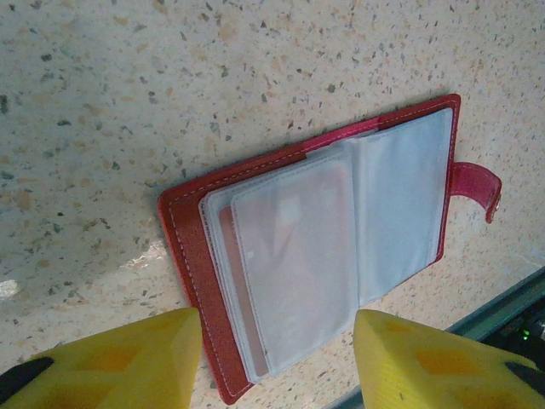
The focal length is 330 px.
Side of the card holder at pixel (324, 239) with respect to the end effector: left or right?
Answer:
Right for the card holder at pixel (324, 239).
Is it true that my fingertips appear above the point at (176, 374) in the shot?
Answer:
Yes.
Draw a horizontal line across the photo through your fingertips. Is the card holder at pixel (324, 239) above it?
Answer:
Yes.
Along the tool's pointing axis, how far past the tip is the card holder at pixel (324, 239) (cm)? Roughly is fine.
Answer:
I'd say 5 cm.
